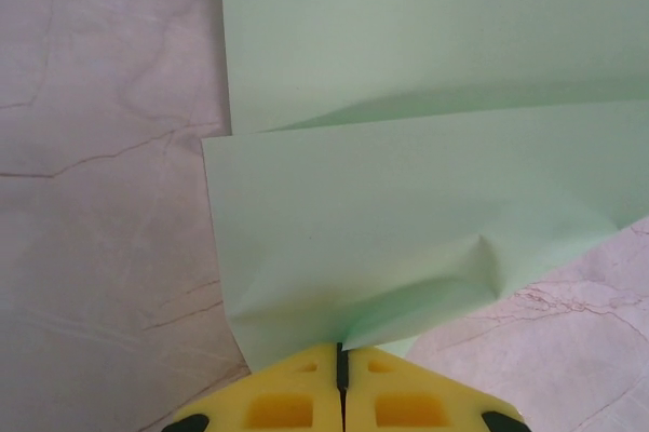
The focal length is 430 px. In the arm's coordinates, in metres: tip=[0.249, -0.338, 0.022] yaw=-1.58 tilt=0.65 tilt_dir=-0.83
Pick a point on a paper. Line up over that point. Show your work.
Paper: at (363, 233)
Going straight down, the gripper lands at: (331, 360)
Gap right in the image ≈ 0.008 m
Gap up in the image ≈ 0.029 m
Image right, in the arm's axes = (cos(yaw), sin(yaw)) = (cos(-1.58), sin(-1.58)) = (-0.009, -1.000)
Image up, in the arm's axes = (-sin(yaw), cos(yaw)) = (1.000, -0.009)
Move = gap right · image right + gap up · image up = 0.008 · (-0.009, -1.000) + 0.029 · (1.000, -0.009) = (0.029, -0.008) m
New position = tip + move = (0.249, -0.338) + (0.029, -0.008) = (0.278, -0.346) m
Length of the move = √(0.029² + (-0.008)²) = 0.030 m
Lined up before moving (within 0.02 m)? 0.030 ≥ 0.02, so no
